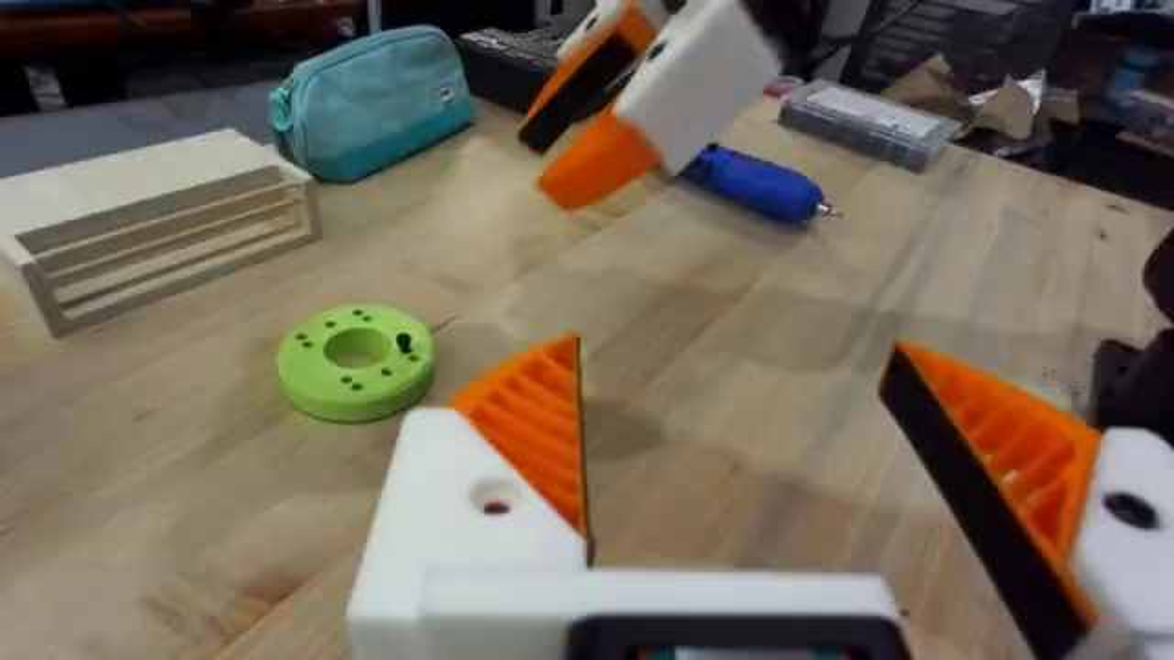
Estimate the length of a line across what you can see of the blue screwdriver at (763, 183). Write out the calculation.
Actual span ≈ 4.7 cm
Opposite edges: (752, 210), (773, 163)
Span in the image = sqrt((773 - 752)^2 + (210 - 163)^2) = 51 px
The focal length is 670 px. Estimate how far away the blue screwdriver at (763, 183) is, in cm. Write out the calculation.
Distance from the camera = focal length * actual span / span in the image = 670 * 4.7 / 51 = 61.7 cm
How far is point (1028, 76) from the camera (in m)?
1.481
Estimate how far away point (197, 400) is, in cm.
37.3
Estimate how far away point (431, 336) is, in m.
0.441
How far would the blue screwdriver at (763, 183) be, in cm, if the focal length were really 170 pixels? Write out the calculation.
Distance from the camera = focal length * actual span / span in the image = 170 * 4.7 / 51 = 15.7 cm
